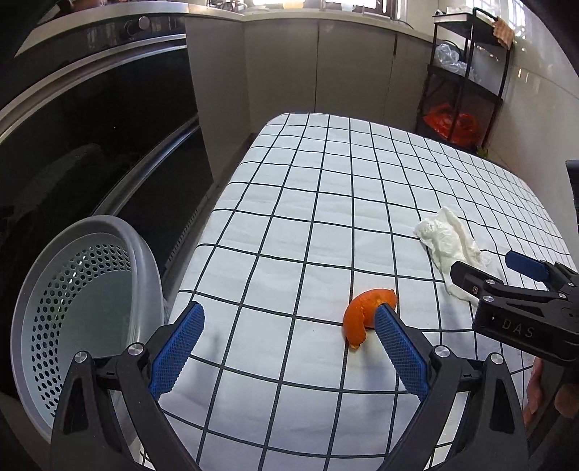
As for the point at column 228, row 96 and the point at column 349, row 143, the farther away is the point at column 228, row 96.
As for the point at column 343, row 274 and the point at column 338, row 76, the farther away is the point at column 338, row 76.
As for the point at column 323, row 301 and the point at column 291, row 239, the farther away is the point at column 291, row 239.
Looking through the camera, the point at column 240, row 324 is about 14.6 centimeters away.
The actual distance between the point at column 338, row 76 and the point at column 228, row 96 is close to 52.6 centimeters.
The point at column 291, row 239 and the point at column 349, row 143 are 22.1 centimeters apart.
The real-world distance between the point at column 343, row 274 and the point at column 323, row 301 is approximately 2.9 centimeters.
